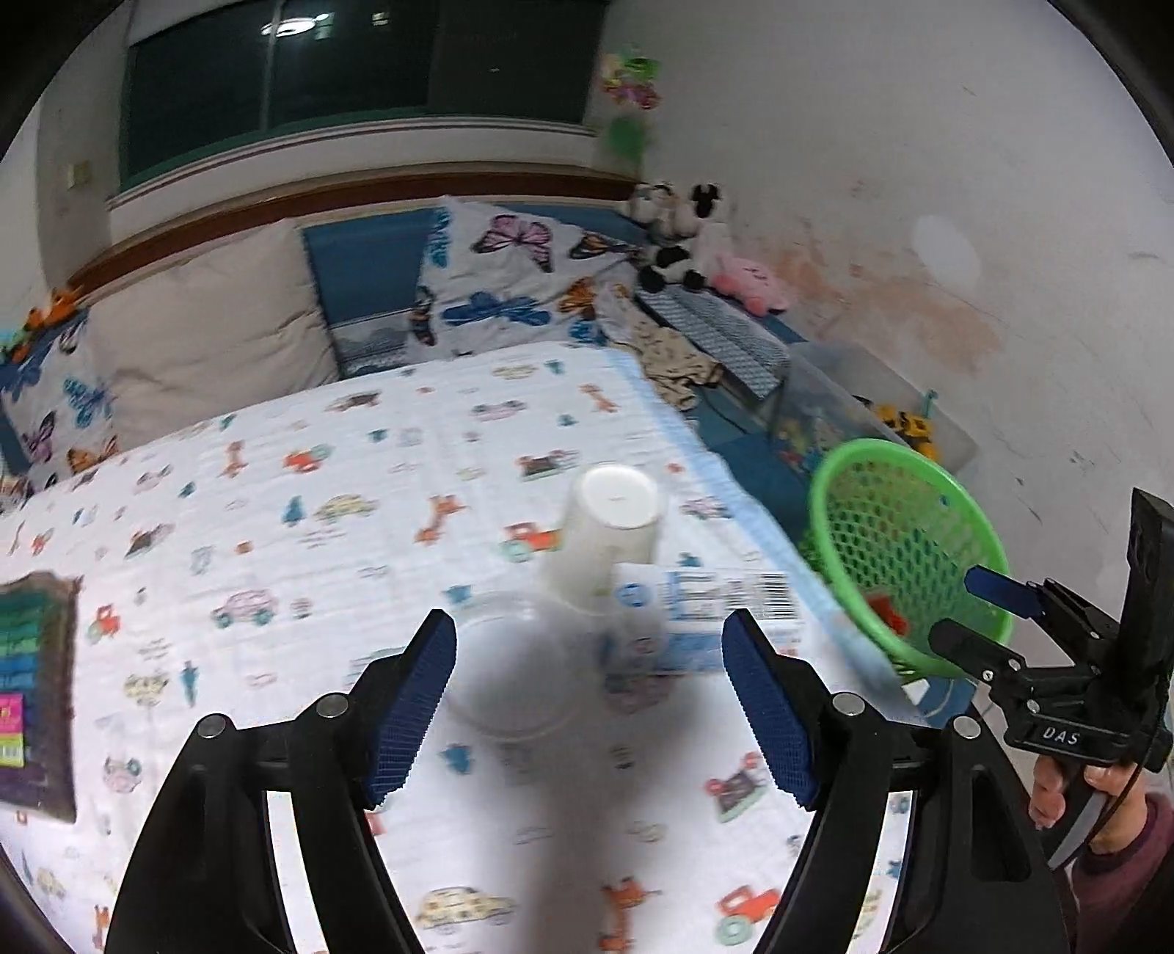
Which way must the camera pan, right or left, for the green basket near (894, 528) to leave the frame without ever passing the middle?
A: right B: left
B
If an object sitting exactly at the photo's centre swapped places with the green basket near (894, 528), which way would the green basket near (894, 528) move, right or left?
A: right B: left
B
